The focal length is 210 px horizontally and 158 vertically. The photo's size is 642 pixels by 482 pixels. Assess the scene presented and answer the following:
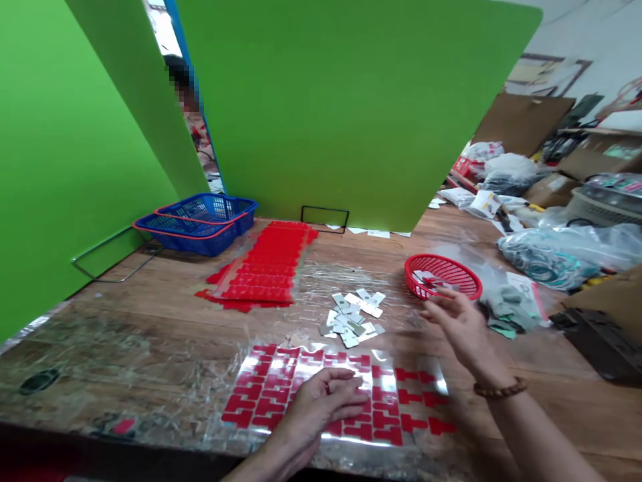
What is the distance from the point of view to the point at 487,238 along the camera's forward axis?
75.4cm

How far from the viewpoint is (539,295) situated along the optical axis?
0.517m

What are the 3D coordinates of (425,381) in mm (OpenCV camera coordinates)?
(167, 297, 321)

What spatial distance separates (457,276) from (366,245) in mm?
265

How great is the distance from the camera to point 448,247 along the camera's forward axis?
67.5cm

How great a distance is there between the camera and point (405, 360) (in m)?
0.348

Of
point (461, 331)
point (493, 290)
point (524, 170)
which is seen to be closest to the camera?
point (461, 331)

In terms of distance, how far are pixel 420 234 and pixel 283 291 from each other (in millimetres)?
543

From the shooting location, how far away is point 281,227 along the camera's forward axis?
25.99 inches

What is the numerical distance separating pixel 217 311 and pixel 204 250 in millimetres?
197

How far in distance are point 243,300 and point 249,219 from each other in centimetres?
31.1

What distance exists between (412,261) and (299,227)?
0.359 meters

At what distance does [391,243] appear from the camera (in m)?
0.658

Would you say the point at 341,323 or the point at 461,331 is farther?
the point at 341,323

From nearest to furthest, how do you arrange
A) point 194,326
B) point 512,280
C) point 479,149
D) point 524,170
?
1. point 194,326
2. point 512,280
3. point 524,170
4. point 479,149

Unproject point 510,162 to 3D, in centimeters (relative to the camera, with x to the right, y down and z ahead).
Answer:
(108.0, -59.0, 112.5)

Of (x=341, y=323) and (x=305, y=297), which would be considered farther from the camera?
(x=305, y=297)

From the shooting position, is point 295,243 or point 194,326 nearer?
point 194,326

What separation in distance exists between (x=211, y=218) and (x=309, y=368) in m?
0.589

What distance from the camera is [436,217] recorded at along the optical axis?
34.22 inches

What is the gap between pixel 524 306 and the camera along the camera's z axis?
1.507 ft

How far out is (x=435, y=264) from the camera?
531mm

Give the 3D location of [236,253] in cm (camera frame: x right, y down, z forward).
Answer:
(-21.3, 4.3, 55.4)
